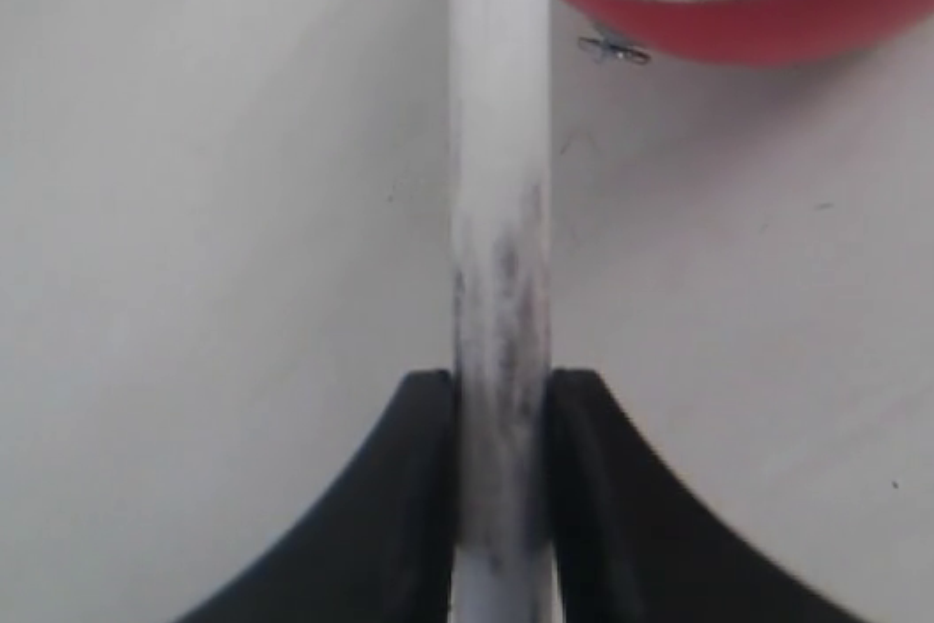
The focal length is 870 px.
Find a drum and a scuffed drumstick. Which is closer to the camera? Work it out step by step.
Drum: pixel (796, 4), depth ~ 16.5 cm
Scuffed drumstick: pixel (499, 119), depth ~ 10.6 cm
Compare the depths: 10.6 < 16.5
Closer: scuffed drumstick
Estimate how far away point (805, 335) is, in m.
0.25
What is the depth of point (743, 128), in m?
0.25
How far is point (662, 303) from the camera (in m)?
0.27
